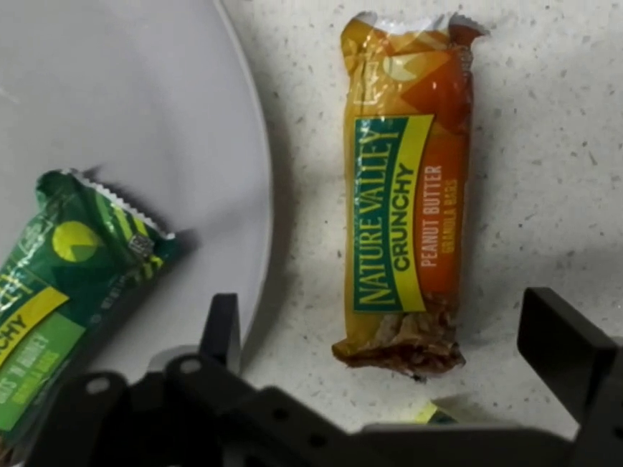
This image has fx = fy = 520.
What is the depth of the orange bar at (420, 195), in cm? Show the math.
True size ~ 3.9 cm
Edges: (346, 191), (465, 199)
Apparent size = sqrt((465 - 346)**2 + (199 - 191)**2) = 119 px
Depth = focal length * true size / apparent size = 520 * 3.9 / 119 = 17.0 cm
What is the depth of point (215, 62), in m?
0.175
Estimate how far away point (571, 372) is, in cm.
13.0
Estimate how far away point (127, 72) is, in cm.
18.3
